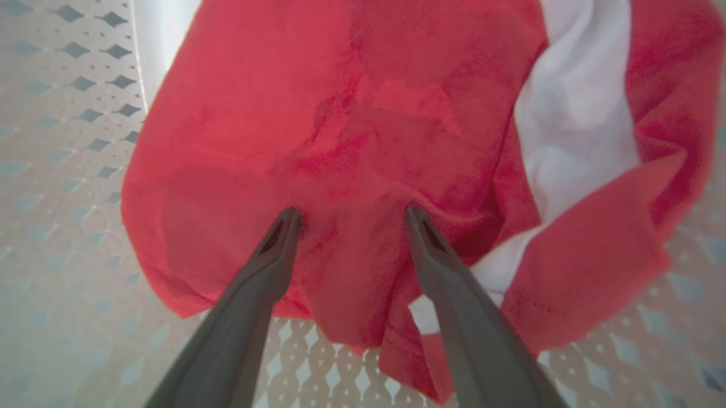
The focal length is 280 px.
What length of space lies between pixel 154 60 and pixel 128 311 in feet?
0.379

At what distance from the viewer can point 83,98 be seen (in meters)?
0.109

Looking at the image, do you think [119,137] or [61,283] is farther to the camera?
[119,137]

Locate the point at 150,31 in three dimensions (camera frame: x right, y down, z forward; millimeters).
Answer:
(-98, -76, 123)

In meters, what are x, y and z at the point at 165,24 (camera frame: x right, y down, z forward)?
(-0.092, -0.080, 0.124)

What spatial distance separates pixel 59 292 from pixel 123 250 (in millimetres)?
28

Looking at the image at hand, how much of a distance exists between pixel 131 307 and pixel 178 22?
131mm

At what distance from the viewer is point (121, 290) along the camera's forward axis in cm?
11.7

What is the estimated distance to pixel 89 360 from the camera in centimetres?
9.5

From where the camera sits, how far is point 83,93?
108 mm

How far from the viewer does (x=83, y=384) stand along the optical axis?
90 millimetres

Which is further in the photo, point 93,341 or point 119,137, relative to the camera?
point 119,137

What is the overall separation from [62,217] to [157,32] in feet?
0.299

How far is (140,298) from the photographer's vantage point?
0.121 metres

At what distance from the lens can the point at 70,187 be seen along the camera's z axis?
0.107m

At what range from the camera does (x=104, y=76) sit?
0.114 metres

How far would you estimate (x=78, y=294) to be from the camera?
104mm

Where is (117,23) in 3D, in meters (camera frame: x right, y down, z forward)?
(-0.107, -0.075, 0.113)
